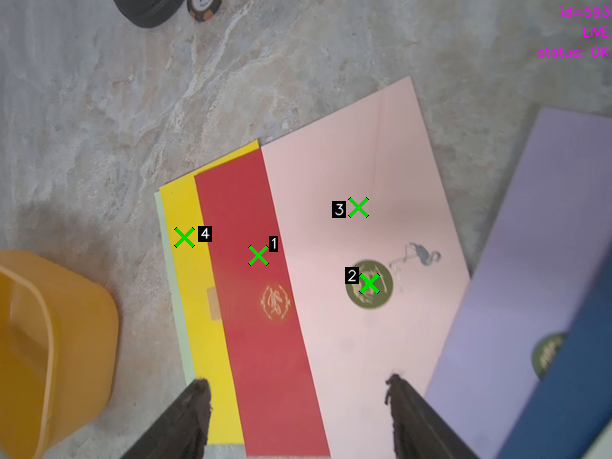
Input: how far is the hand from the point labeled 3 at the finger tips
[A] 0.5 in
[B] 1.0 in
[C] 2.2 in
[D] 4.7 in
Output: [D]
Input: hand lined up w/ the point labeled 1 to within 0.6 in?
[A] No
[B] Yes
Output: [A]
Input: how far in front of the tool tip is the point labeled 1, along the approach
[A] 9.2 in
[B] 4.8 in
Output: [B]
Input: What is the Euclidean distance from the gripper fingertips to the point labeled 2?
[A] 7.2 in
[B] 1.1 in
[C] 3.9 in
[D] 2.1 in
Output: [C]
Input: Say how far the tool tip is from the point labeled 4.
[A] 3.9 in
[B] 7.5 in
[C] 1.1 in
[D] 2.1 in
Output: [B]
